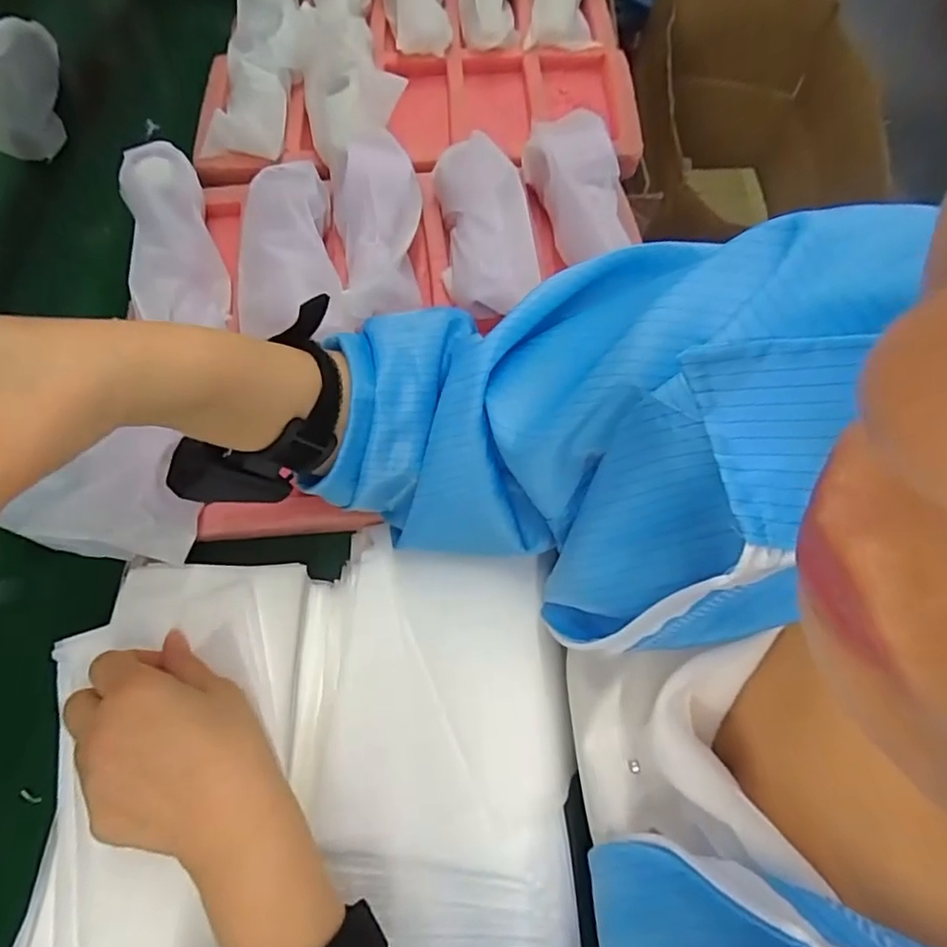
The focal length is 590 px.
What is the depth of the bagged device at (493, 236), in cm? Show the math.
Opposite edges: (472, 134), (501, 316)
True span ≈ 15.7 cm
Span in the image = √((501 − 472)² + (316 − 134)²) = 184 px
Depth = focal length × true span / span in the image = 590 × 15.7 / 184 = 50.3 cm
